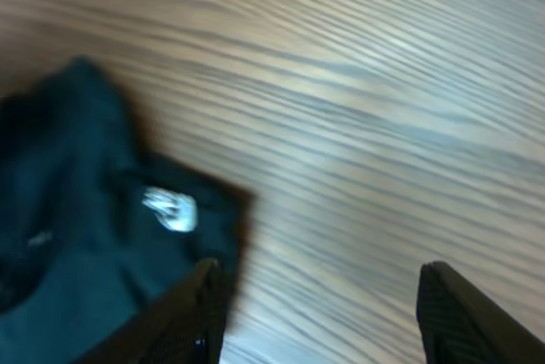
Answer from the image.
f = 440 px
(1) Compute the depth of the dark fabric at 61,172 in camera coordinates.
Solution: 26.5 centimeters
(2) left or right for the dark fabric at 61,172
Solution: Left
